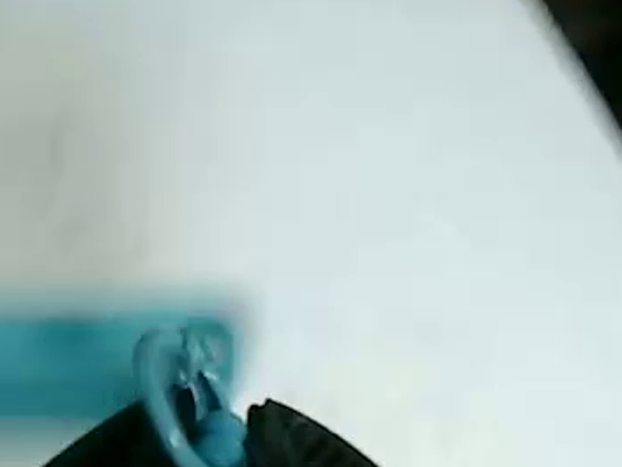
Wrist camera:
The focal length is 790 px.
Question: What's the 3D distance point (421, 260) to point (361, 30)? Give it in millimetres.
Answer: About 134 millimetres, straight-line.

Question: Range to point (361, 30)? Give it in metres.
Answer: I'd estimate 0.450 metres.

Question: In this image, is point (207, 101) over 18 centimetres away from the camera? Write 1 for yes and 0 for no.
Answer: 1

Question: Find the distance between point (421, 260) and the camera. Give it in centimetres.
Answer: Looks like 40.7 centimetres.

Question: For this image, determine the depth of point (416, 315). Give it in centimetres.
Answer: It's roughly 39.4 centimetres from the lens.

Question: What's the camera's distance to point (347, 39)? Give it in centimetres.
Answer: Point (347, 39) sits about 44.4 centimetres away.

